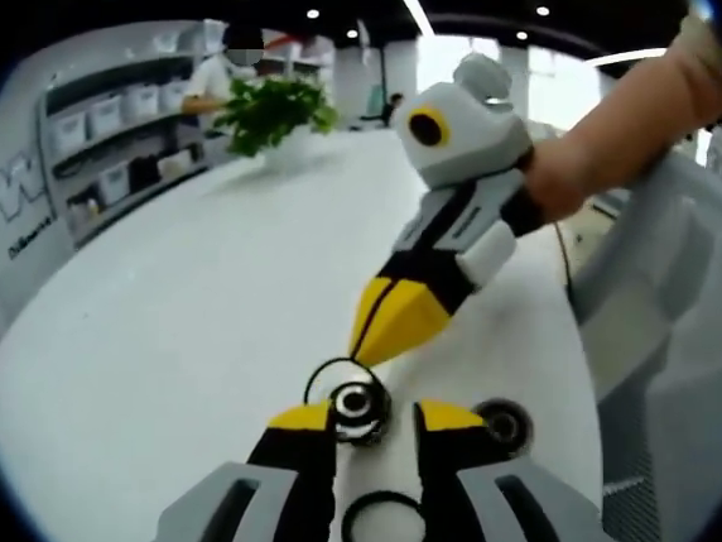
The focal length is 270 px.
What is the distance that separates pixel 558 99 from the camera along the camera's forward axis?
3.04 m

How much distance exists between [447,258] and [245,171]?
35.11 inches

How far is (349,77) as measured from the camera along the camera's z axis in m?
3.71

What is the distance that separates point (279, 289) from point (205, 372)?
10.9 centimetres

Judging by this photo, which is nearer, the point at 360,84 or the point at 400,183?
the point at 400,183

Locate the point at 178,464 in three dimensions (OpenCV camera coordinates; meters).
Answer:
(-0.121, 0.124, 0.110)

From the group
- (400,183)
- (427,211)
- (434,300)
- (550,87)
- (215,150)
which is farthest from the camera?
(550,87)

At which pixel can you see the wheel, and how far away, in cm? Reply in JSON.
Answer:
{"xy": [356, 406], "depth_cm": 13.1}

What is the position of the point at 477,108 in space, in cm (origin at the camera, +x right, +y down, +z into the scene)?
(6.2, -8.9, 11.6)

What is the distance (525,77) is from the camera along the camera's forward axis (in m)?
3.10

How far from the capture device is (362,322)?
5.41 inches

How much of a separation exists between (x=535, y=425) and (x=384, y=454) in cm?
9.5

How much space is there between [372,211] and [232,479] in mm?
377

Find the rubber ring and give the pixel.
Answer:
(333, 365)

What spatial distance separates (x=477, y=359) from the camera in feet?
0.56

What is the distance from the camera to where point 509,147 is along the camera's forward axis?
0.393 ft

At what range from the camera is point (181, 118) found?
1801 mm

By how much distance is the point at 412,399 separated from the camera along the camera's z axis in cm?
15.1

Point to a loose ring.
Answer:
(347, 531)

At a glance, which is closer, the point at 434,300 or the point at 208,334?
the point at 434,300
